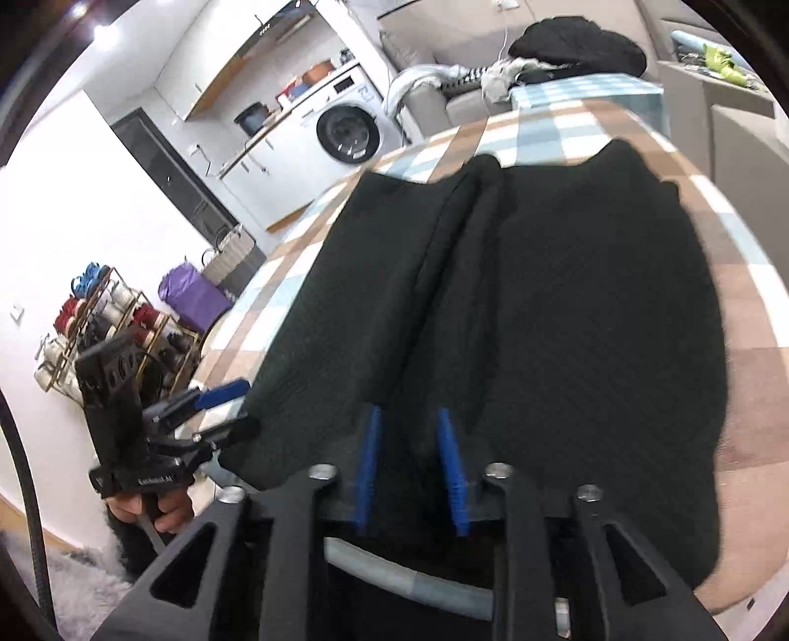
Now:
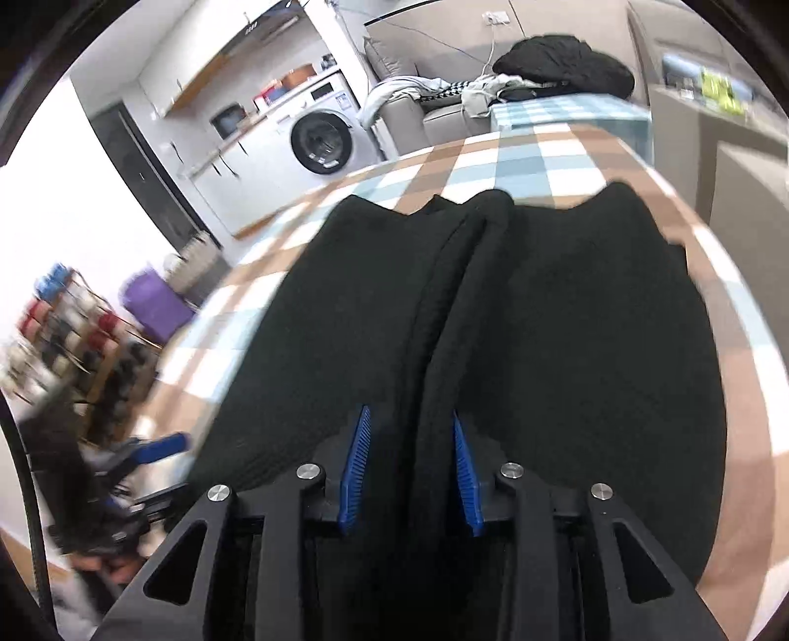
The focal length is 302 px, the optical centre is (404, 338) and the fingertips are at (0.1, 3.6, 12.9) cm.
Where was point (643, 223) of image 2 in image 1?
[638, 170]
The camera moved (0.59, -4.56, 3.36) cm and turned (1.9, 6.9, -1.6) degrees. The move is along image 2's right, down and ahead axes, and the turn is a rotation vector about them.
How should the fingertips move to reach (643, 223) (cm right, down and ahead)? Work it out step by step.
Match in image 1: (638, 170)
Lens distortion: too large to triangulate
Depth ≈ 15.4 cm
Right of the camera ≈ 17.2 cm
Down from the camera ≈ -8.3 cm
Offset = (right, down, depth) - fingertips = (17.2, -8.3, 15.4) - (0.1, 3.6, 12.9) = (17.1, -11.9, 2.5) cm
Between the fingers? no
